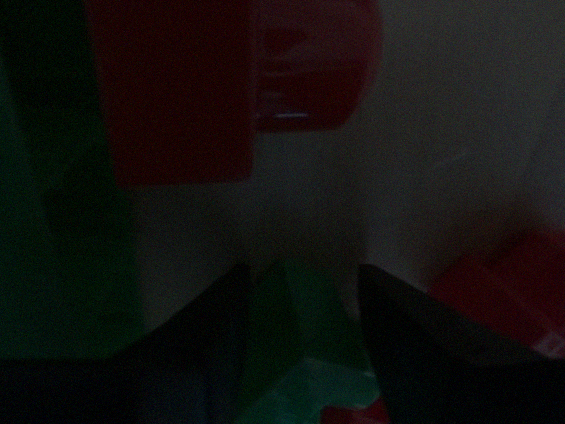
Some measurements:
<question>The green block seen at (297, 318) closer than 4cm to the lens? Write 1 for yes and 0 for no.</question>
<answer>0</answer>
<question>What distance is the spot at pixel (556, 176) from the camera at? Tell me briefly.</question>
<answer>That's 10.7cm.</answer>
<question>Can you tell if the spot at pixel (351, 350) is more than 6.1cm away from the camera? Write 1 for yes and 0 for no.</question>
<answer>1</answer>
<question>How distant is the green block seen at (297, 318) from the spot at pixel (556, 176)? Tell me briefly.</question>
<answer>About 8.3cm.</answer>
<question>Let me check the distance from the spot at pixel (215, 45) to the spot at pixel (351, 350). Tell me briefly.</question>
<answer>Somewhere around 7.4cm.</answer>
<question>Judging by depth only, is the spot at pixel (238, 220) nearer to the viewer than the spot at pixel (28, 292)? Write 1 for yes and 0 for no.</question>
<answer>0</answer>
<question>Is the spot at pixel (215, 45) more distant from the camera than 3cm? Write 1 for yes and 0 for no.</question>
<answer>1</answer>
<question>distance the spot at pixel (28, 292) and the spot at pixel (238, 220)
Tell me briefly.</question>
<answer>Around 4.8cm, point to point.</answer>
